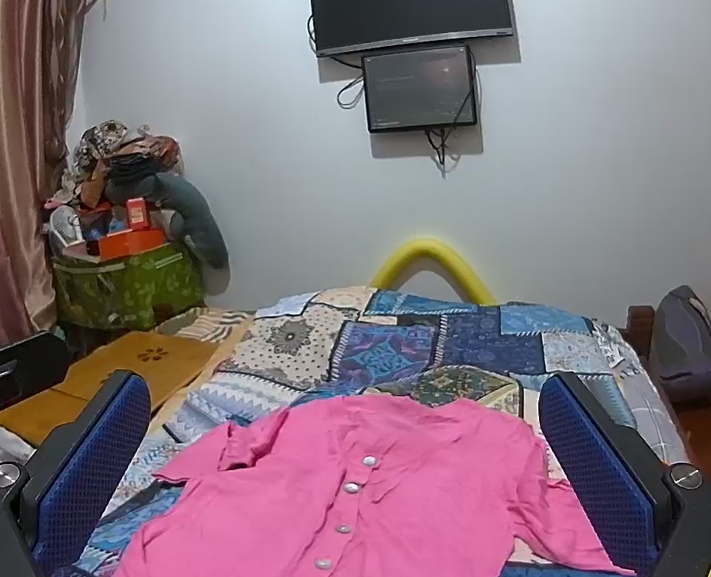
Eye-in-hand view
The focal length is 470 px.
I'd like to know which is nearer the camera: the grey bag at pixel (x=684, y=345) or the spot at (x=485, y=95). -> The grey bag at pixel (x=684, y=345).
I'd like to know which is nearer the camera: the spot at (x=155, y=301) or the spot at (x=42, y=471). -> The spot at (x=42, y=471).
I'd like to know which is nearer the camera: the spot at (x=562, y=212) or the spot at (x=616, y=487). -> The spot at (x=616, y=487).
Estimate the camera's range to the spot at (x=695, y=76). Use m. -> 1.22 m.
